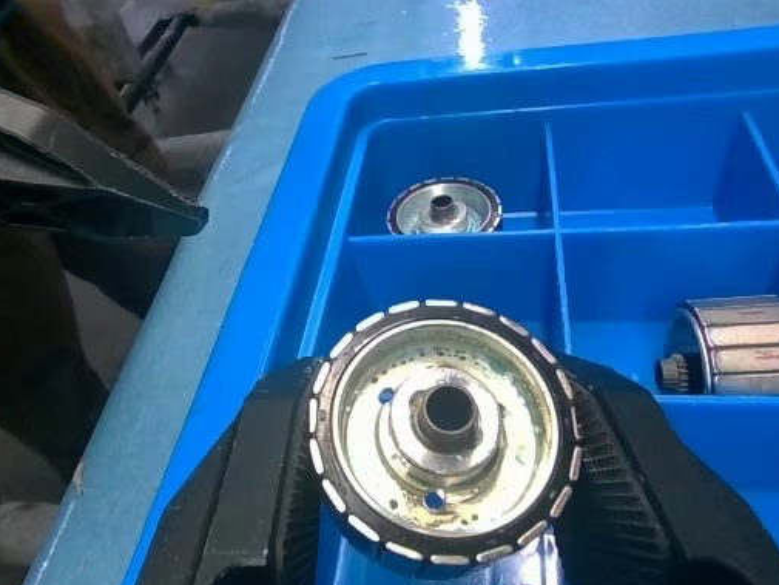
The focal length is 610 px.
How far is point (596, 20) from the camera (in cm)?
31.5
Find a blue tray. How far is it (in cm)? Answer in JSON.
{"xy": [560, 122], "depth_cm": 18.2}
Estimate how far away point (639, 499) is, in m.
0.065
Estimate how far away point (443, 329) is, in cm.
9.0
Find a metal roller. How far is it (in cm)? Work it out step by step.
Position in the image: (445, 449)
Edges: (424, 305), (462, 566)
Size in pixels = √((462 - 424)² + (566 - 305)²) = 264 px
Actual size ≈ 3.6 cm
Depth = focal length × actual size / size in pixels = 610 × 3.6 / 264 = 8.3 cm
